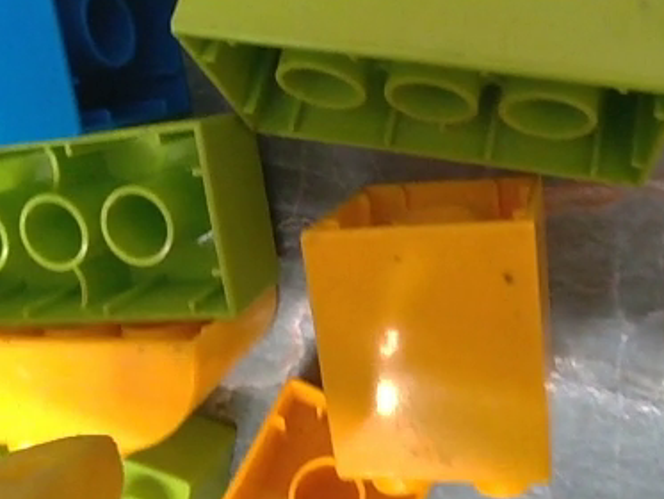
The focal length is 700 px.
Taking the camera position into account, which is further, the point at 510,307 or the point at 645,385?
the point at 645,385

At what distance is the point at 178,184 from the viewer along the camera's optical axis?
11.8 centimetres

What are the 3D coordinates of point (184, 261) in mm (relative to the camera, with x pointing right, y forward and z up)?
(-26, 126, -2)

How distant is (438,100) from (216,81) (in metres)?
0.03

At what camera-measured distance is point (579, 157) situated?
0.336 feet

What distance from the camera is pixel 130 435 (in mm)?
115

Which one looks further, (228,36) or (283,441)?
(283,441)

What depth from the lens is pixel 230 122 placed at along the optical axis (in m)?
0.11

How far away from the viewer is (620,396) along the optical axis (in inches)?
4.77

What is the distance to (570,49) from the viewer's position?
0.08 meters

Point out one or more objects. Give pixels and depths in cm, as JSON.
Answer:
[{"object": "orange brick", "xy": [433, 332], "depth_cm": 9.4}]

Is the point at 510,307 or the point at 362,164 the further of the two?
the point at 362,164

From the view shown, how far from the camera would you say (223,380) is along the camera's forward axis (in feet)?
0.48

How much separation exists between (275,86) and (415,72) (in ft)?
0.10

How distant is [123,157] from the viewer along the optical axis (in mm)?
124

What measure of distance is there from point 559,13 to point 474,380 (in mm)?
49

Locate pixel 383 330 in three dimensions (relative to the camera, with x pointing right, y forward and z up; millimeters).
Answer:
(7, 96, -11)

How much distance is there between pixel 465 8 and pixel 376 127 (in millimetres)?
33
